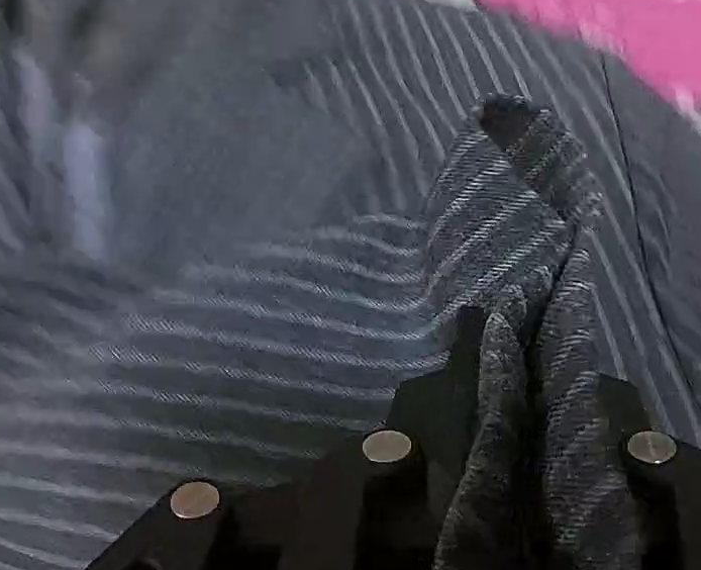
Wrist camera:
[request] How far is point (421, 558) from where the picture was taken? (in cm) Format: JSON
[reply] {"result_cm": 7.2}
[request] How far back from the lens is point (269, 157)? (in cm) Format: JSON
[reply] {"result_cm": 18.2}
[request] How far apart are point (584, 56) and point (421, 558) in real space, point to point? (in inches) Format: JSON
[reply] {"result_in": 7.4}
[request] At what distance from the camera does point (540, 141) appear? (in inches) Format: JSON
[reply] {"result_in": 5.3}
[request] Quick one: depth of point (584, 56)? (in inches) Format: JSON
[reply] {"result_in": 7.9}
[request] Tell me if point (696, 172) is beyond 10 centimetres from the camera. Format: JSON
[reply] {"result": true}
